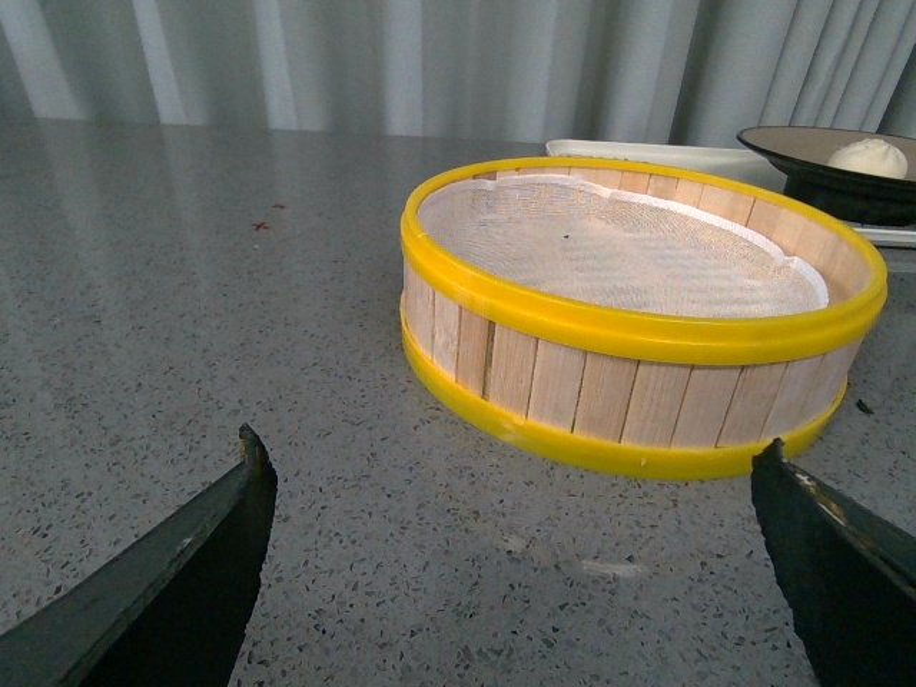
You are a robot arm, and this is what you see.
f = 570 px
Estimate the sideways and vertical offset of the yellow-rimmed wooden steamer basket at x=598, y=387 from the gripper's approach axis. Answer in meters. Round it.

right 0.04; down 0.04

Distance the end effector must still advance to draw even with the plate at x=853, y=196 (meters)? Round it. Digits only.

0.33

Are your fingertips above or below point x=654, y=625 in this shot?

above

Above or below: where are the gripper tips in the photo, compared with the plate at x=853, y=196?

below

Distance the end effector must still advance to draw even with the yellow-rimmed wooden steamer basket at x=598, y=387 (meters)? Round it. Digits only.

0.08

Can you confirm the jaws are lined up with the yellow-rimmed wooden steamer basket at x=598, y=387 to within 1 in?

no

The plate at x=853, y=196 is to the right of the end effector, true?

yes

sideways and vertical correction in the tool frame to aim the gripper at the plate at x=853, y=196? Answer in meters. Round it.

right 0.27; down 0.04

